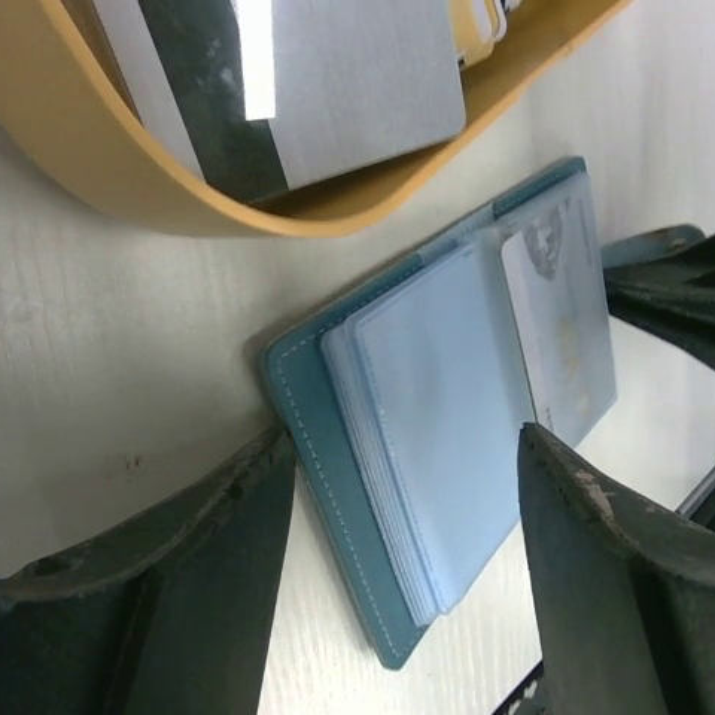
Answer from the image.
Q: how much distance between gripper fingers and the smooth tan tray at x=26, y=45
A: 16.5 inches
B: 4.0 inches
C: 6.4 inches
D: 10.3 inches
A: B
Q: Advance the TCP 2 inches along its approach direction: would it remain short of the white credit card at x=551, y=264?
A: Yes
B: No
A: A
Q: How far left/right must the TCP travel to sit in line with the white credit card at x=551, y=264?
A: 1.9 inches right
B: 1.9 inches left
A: A
